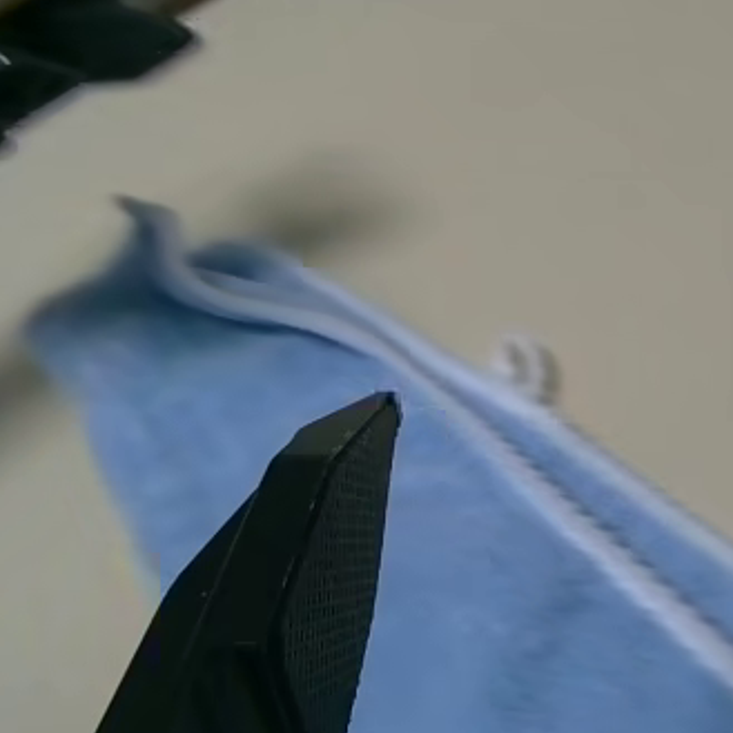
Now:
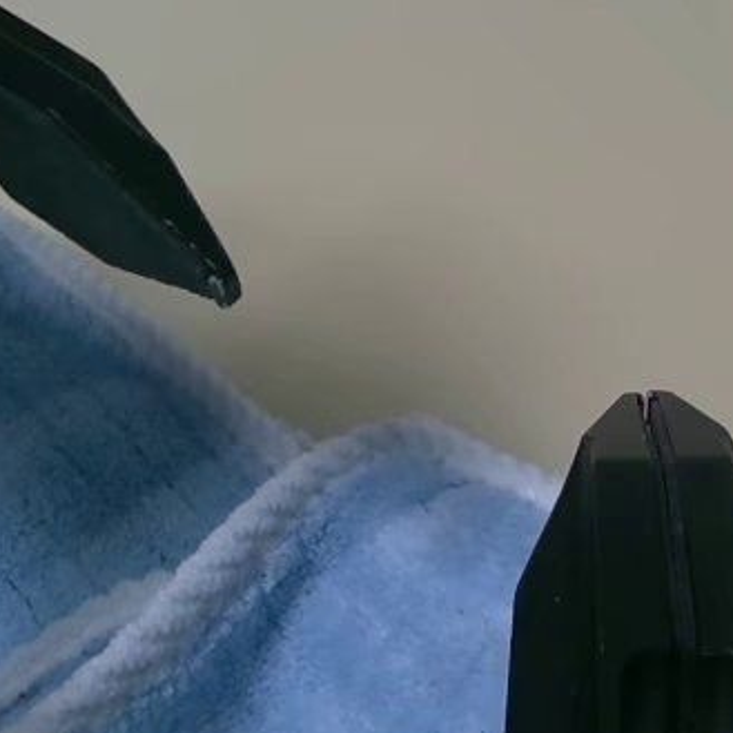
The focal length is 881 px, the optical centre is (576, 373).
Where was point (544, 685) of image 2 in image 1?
on the gripper
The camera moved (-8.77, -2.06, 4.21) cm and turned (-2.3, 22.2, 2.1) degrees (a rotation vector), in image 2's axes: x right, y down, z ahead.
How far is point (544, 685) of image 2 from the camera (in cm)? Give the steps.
Match in image 1: it moves with the camera, so can't triangulate
Depth ~ 8.0 cm
